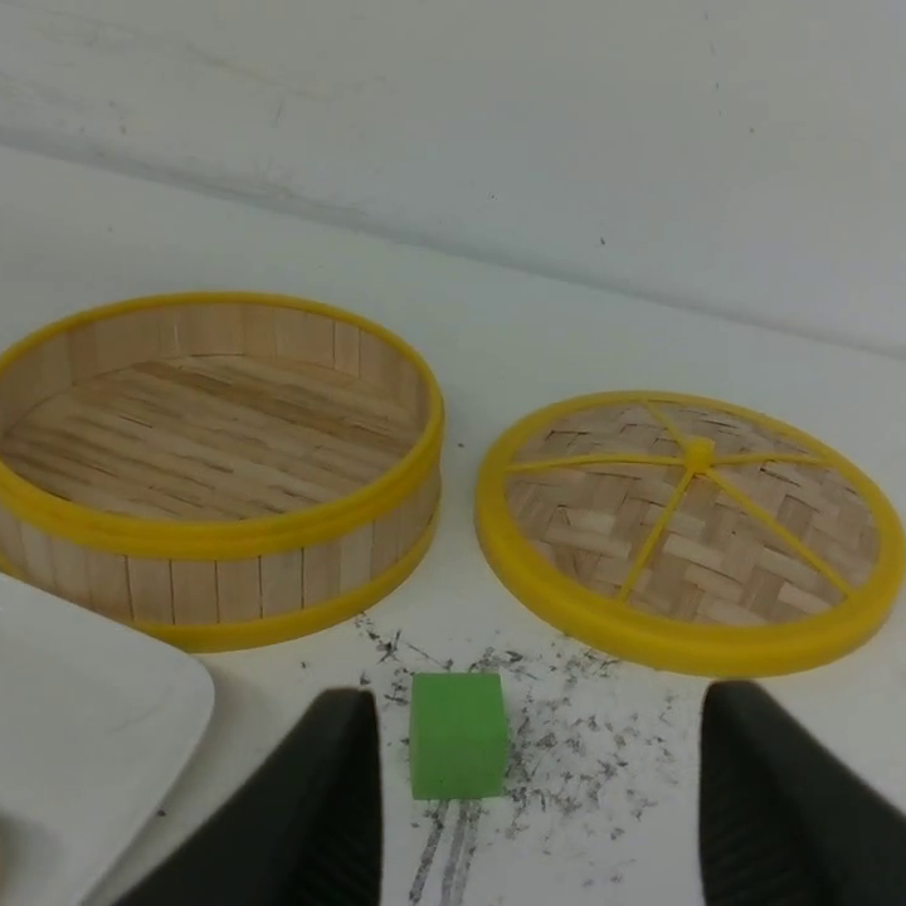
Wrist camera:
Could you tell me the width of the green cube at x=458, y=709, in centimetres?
About 3.7 cm
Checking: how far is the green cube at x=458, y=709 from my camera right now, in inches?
About 17.3 in
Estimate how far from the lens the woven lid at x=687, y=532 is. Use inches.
About 21.6 in
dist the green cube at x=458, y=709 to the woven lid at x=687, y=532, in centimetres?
About 16.6 cm
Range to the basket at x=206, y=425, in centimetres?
About 59.8 cm
